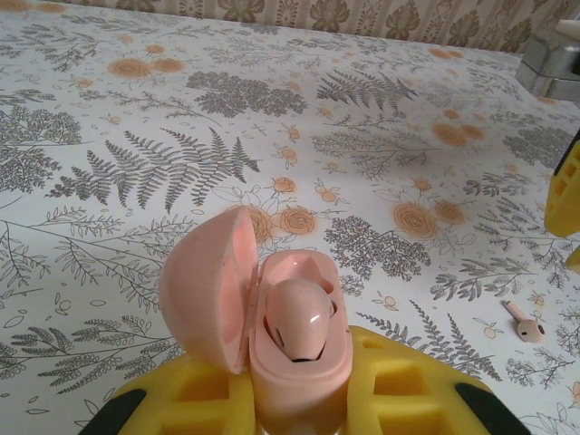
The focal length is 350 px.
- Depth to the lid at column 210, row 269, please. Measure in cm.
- 6.6 centimetres, roughly.
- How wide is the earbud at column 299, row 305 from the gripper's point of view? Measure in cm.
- It measures about 1.2 centimetres.
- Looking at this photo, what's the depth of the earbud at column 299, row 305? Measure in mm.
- I'd say 65 millimetres.
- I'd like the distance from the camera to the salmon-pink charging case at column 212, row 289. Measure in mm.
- 63 millimetres from the camera.
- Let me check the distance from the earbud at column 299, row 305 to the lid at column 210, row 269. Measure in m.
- Roughly 0.018 metres.
